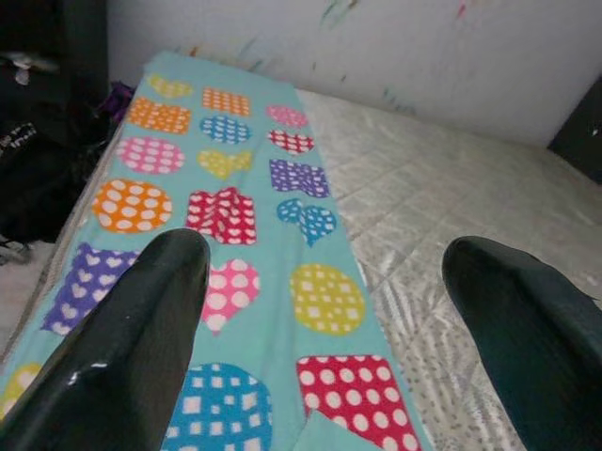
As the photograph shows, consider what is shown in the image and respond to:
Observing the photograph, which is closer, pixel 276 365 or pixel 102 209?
pixel 276 365

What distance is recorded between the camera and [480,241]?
96 mm

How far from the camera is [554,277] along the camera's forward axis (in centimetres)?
7.2

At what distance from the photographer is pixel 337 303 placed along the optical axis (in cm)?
40.5

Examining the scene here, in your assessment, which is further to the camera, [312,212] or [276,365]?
[312,212]

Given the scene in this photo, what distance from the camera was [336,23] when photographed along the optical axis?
89.3 centimetres

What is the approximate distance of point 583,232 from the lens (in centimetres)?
79.3

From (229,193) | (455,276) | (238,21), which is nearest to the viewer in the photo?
(455,276)

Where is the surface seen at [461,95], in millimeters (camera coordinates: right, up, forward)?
(423, 360, 1054)

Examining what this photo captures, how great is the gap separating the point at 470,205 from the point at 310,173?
0.323 m

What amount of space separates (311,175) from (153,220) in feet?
0.893

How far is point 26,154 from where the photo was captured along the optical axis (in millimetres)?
673

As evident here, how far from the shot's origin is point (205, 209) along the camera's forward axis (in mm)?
458

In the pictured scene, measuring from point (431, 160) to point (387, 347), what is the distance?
0.567 metres

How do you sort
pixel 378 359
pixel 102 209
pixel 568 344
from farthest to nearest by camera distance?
1. pixel 102 209
2. pixel 378 359
3. pixel 568 344

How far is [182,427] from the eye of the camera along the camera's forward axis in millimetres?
265

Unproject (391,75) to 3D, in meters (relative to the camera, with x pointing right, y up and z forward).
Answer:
(0.217, 0.389, 0.988)

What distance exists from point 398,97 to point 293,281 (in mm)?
782

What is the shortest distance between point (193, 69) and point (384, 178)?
466 millimetres

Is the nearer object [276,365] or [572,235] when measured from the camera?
[276,365]

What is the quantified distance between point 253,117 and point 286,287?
0.422 m

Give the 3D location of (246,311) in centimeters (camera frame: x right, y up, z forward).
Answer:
(-5.7, -8.0, 35.9)

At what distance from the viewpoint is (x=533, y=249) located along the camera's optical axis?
0.663 m
